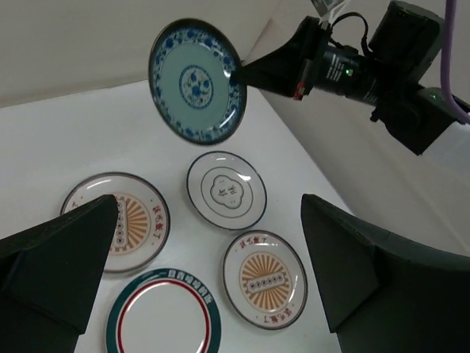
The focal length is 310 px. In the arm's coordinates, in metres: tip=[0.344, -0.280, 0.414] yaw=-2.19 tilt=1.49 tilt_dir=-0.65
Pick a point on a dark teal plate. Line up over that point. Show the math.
Dark teal plate: at (197, 99)
Where the gripper would land: (112, 318)
Offset right in the image ≈ 0.035 m
Offset up in the image ≈ 0.211 m
Image right, in the arm's axes = (cos(yaw), sin(yaw)) = (cos(-2.19), sin(-2.19)) = (-0.580, -0.814)
Image up, in the arm's axes = (-sin(yaw), cos(yaw)) = (0.814, -0.580)
Move = offset right × image right + offset up × image up = 0.035 × (-0.580, -0.814) + 0.211 × (0.814, -0.580) = (0.151, -0.151) m
New position = tip + move = (0.344, -0.280) + (0.151, -0.151) = (0.495, -0.431) m
Length of the move = √(0.151² + (-0.151)²) = 0.214 m
Lined up before the move (within 0.02 m)? 0.214 ≥ 0.02, so no
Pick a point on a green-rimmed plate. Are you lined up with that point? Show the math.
Green-rimmed plate: at (164, 312)
Where the gripper would land: (112, 318)
Offset right in the image ≈ 0.078 m
Offset up in the image ≈ 0.014 m
Image right, in the arm's axes = (cos(yaw), sin(yaw)) = (cos(-2.19), sin(-2.19)) = (-0.580, -0.814)
Image up, in the arm's axes = (-sin(yaw), cos(yaw)) = (0.814, -0.580)
Move = offset right × image right + offset up × image up = 0.078 × (-0.580, -0.814) + 0.014 × (0.814, -0.580) = (-0.034, -0.072) m
New position = tip + move = (0.344, -0.280) + (-0.034, -0.072) = (0.310, -0.352) m
Length of the move = √((-0.034)² + (-0.072)²) = 0.080 m
Lined up (within 0.02 m)? 0.080 ≥ 0.02, so no
